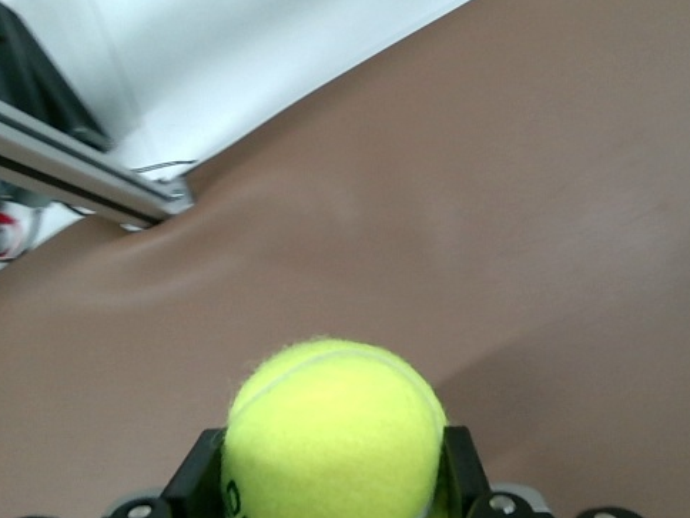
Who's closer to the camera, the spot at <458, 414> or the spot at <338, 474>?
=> The spot at <338, 474> is in front.
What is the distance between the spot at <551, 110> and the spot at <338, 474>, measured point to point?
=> Around 489 millimetres.
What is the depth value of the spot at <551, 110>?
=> Roughly 527 millimetres from the viewpoint.
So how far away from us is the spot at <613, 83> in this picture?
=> 516 millimetres from the camera.
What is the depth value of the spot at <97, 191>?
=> The depth is 500 millimetres.
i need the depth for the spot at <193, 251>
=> 591 millimetres from the camera.
